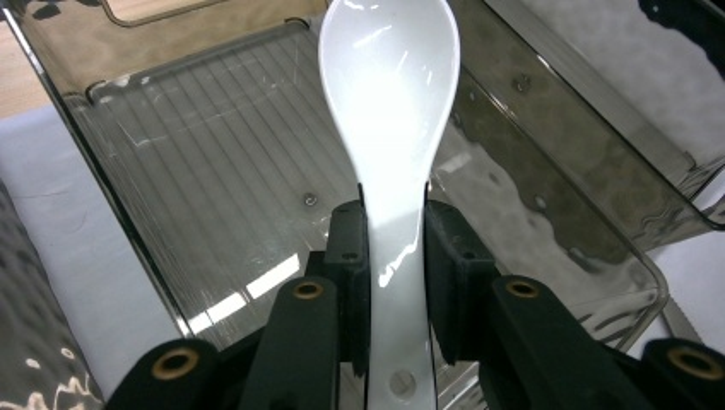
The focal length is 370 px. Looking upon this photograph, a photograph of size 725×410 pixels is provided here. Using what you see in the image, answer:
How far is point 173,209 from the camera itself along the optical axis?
0.193 m

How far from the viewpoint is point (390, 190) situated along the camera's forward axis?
0.298ft

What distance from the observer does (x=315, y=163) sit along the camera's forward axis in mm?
221

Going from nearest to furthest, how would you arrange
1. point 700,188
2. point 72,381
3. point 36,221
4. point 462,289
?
point 462,289 < point 72,381 < point 36,221 < point 700,188

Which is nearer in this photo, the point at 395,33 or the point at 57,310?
the point at 395,33

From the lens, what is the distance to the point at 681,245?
0.249 meters

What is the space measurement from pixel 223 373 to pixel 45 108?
22.7 cm

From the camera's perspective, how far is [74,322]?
166 mm

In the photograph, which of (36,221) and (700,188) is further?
(700,188)

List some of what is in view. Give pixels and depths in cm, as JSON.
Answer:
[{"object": "spoon", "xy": [389, 103], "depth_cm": 8.9}]

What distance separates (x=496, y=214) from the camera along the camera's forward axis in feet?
0.745

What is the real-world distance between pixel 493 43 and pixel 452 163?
72 mm

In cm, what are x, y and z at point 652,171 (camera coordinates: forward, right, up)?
(16.9, 13.3, 1.5)

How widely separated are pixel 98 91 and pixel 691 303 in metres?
0.381

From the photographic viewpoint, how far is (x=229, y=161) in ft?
0.693

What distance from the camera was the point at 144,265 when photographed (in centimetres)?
17.6

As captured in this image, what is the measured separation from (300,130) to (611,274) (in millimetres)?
211

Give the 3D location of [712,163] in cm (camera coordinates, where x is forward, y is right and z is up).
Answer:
(25.7, 24.4, 3.0)
